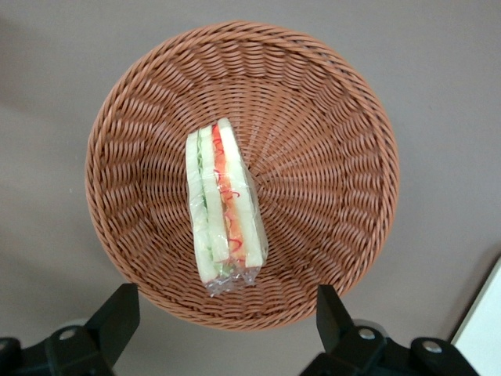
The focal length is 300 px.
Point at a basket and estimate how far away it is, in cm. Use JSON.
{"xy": [329, 102], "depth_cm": 29.3}
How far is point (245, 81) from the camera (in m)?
0.304
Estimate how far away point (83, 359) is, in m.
0.087
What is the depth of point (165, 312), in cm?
36.8
